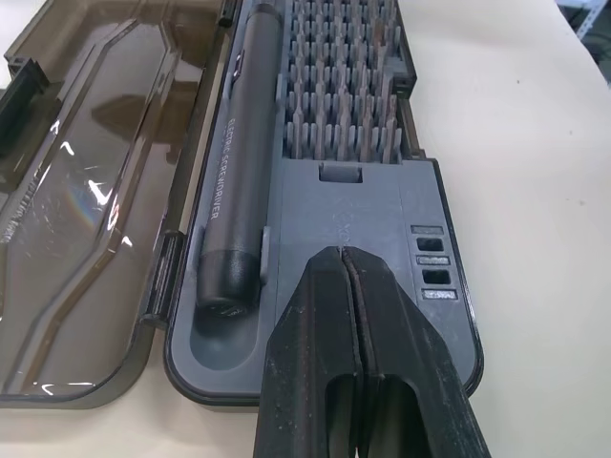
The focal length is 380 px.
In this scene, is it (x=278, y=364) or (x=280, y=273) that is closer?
(x=278, y=364)

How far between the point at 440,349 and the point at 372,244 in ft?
0.162

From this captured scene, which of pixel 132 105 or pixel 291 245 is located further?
pixel 132 105

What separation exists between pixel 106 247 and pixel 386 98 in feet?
0.367

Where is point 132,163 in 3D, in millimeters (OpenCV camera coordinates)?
(-65, -25, 140)

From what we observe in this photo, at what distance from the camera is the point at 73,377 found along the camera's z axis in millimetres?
101

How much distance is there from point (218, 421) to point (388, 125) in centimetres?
10.7

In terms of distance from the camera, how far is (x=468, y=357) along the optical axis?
92mm

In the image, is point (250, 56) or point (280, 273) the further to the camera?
point (250, 56)

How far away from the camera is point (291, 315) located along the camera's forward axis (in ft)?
0.240

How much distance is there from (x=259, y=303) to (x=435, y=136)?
0.364 feet

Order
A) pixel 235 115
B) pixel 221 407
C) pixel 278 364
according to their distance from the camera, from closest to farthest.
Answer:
pixel 278 364
pixel 221 407
pixel 235 115

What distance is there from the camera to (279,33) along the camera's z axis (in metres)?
0.157

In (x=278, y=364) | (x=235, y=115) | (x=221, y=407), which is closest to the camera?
(x=278, y=364)

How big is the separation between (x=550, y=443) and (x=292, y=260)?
8.5cm

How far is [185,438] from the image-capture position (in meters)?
0.097

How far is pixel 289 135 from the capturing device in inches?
5.07

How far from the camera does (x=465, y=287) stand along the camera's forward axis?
4.05 inches

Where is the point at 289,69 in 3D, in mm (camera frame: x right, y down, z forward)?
(-6, -64, 149)

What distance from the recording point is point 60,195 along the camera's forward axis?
13.1cm

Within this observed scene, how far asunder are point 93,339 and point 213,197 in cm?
5.3

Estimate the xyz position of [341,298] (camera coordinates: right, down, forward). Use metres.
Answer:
(0.007, 0.013, 0.071)

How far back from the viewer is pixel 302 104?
0.136 meters
